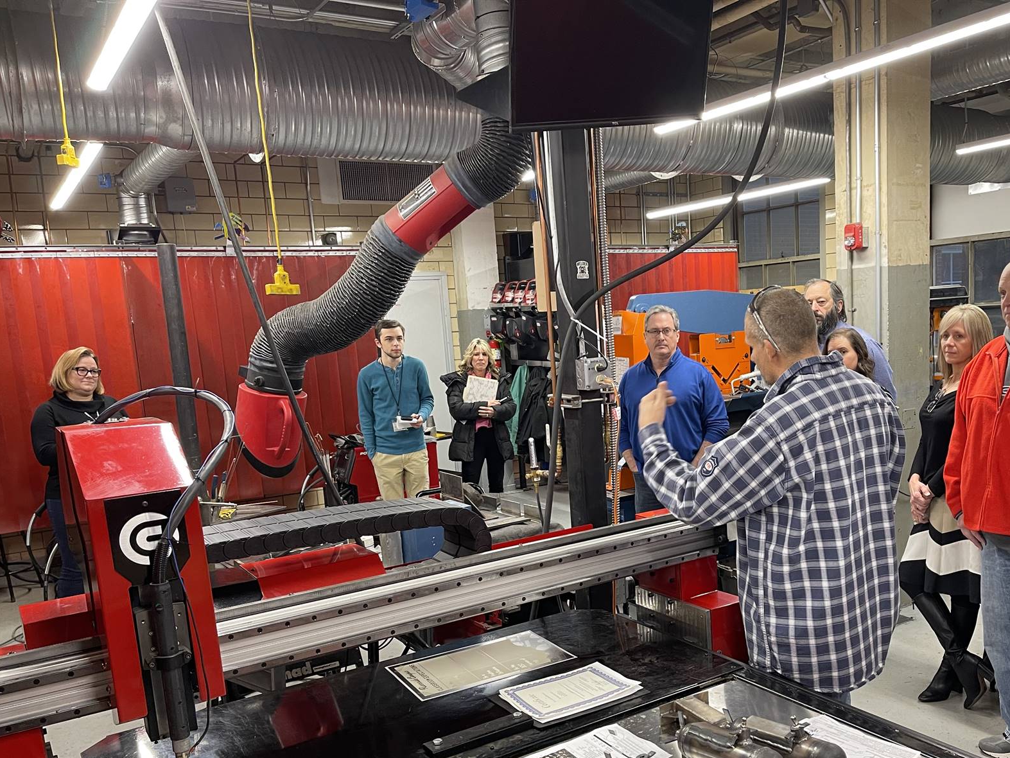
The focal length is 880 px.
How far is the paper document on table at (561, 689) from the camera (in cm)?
165.7
